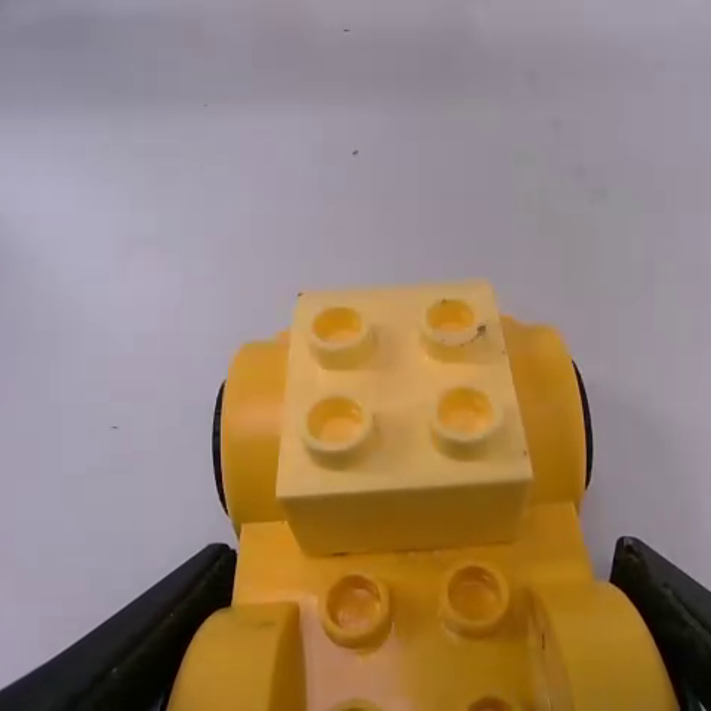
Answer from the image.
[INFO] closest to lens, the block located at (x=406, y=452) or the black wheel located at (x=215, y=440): block
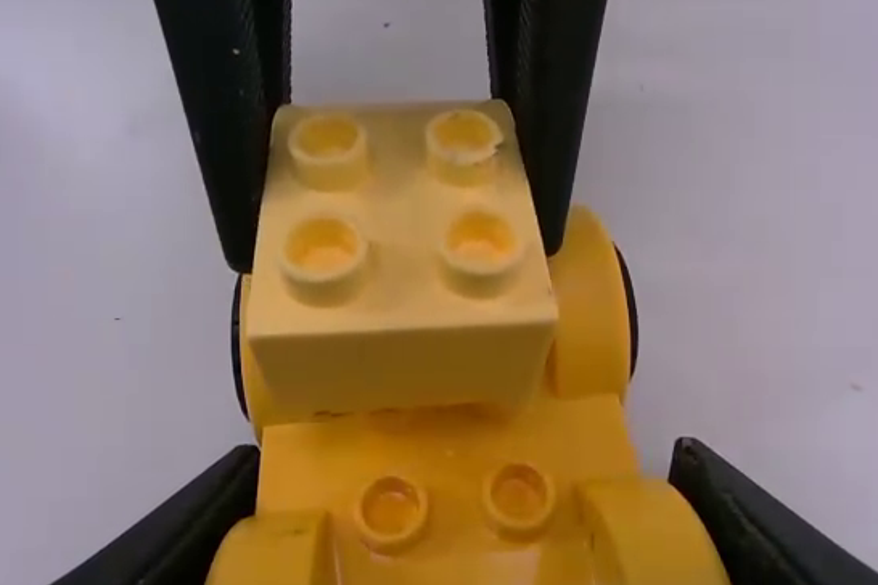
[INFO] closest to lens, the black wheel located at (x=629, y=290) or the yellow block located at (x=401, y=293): yellow block
